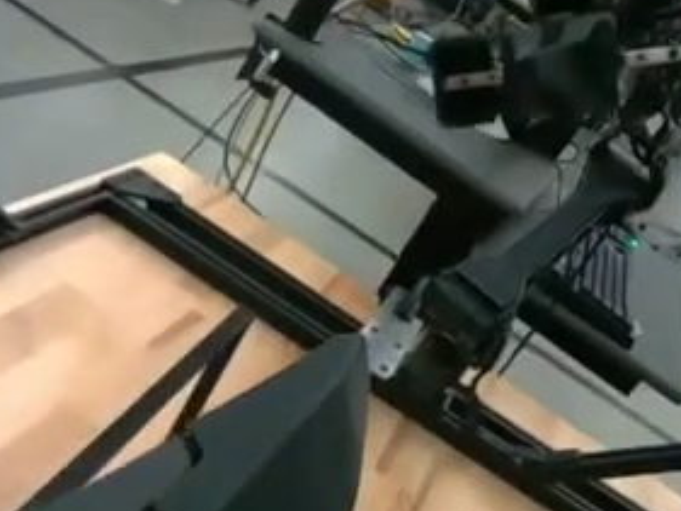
**Question:** Tell me the distance between point (49, 335) and point (173, 23). [m] Roughly is fine. Return JSON.
**Answer:** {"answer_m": 3.43}

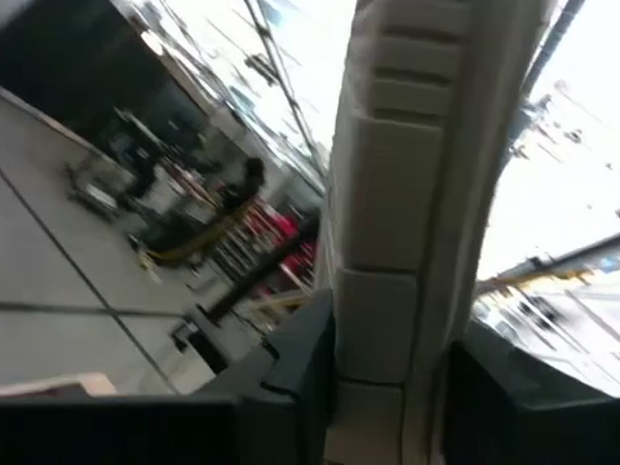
**Question:** Tell me the distance between point (209, 158) and point (603, 195). [m] Roughly is fine. Return JSON.
**Answer:** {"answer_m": 3.58}

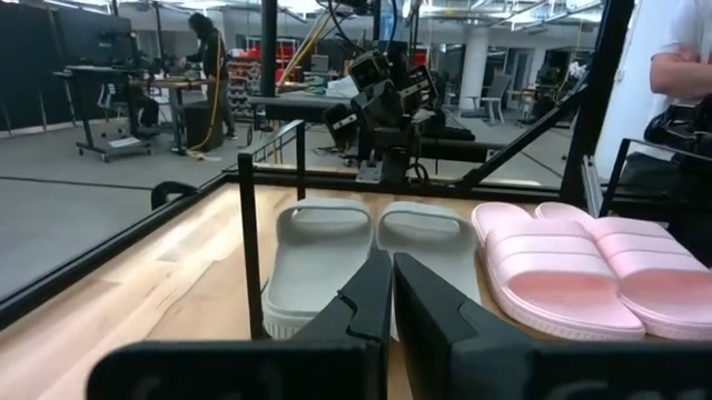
**Question:** Tell me the distance between point (213, 142) and point (373, 286). [m] Roughly is fine. Return JSON.
**Answer:** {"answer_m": 3.93}

